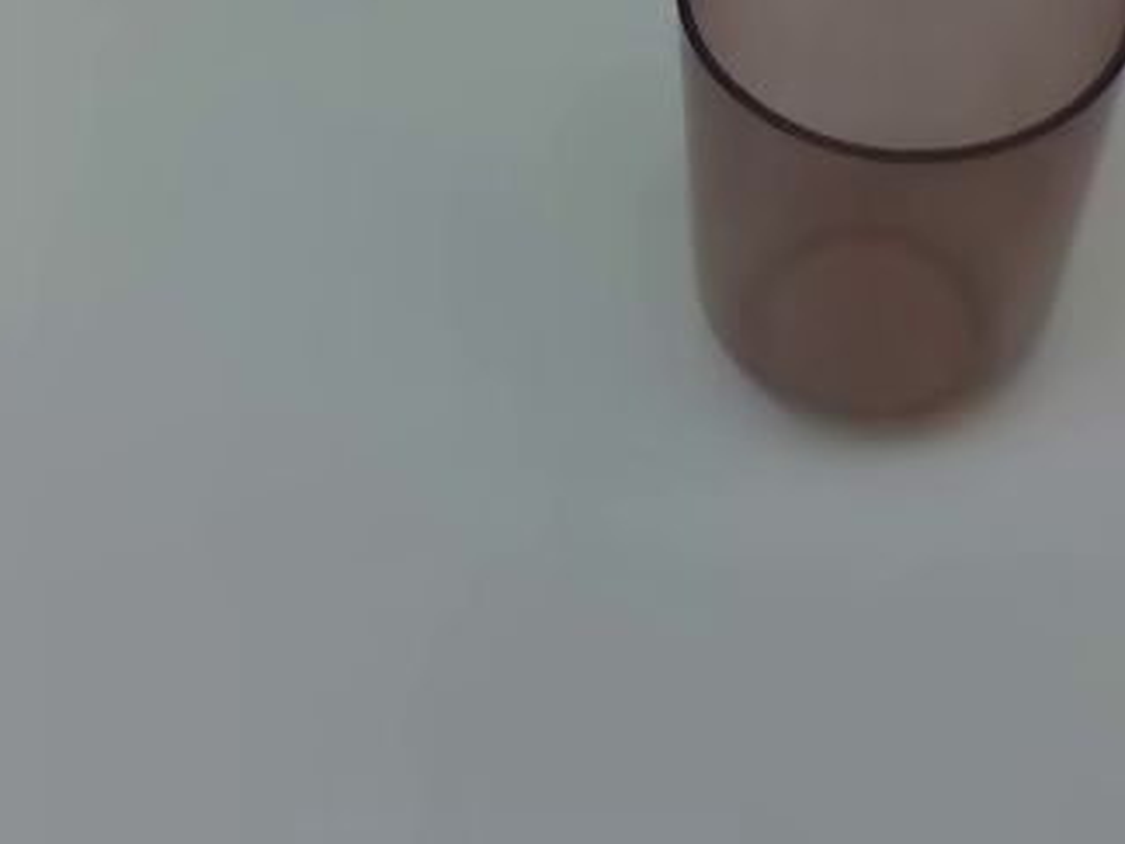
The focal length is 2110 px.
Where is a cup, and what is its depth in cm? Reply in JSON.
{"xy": [907, 119], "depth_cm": 36.8}
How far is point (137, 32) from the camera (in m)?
0.453
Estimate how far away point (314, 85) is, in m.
0.443
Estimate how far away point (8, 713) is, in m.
0.366
